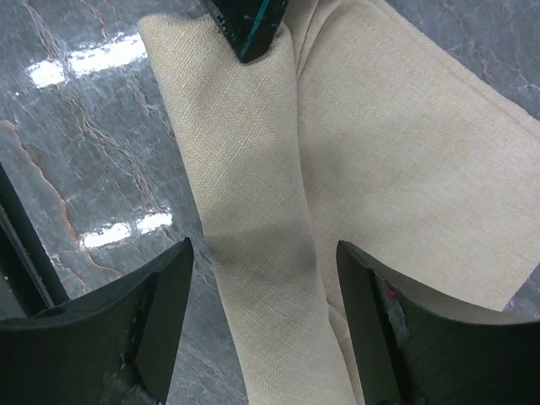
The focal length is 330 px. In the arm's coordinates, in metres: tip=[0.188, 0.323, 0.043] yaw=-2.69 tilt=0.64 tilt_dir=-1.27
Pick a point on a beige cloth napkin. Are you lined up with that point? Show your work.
Beige cloth napkin: pixel (355, 135)
Where the gripper would land if lowered vertically: (264, 249)
Offset right in the picture ≈ 0.050 m
Offset up in the picture ≈ 0.049 m
Picture right, in the arm's axes = (cos(yaw), sin(yaw)) = (cos(-2.69), sin(-2.69)) = (-0.900, -0.436)
Picture up, in the arm's axes = (-sin(yaw), cos(yaw)) = (0.436, -0.900)
Move = offset right × picture right + offset up × picture up = 0.050 × (-0.900, -0.436) + 0.049 × (0.436, -0.900) = (-0.024, -0.066) m
Target = tip + move = (0.188, 0.323) + (-0.024, -0.066) = (0.164, 0.257) m
Distance to move = √((-0.024)² + (-0.066)²) = 0.070 m
Lined up (within 0.02 m)? 0.070 ≥ 0.02, so no
